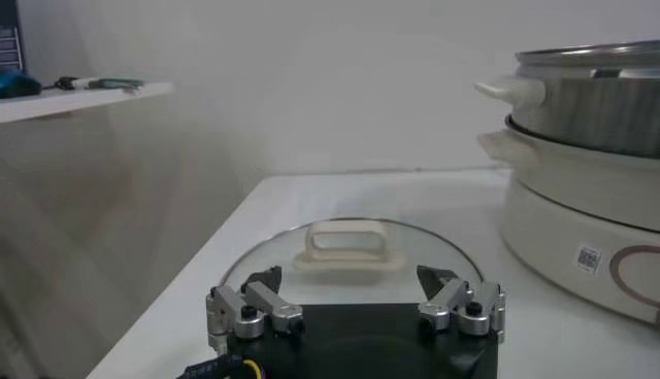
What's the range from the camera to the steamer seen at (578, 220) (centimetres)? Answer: From the lens, the steamer seen at (578, 220) is about 29.2 cm away.
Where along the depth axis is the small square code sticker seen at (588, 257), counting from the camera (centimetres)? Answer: In this image, the depth of the small square code sticker seen at (588, 257) is roughly 28.9 cm.
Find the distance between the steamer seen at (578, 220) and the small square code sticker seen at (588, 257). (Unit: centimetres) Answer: The steamer seen at (578, 220) and the small square code sticker seen at (588, 257) are 3.3 cm apart.
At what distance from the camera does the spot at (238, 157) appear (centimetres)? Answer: The picture puts the spot at (238, 157) at a depth of 71.7 cm.
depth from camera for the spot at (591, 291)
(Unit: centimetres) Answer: The spot at (591, 291) has a depth from the camera of 29.5 cm.
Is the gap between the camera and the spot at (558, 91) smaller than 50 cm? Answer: yes
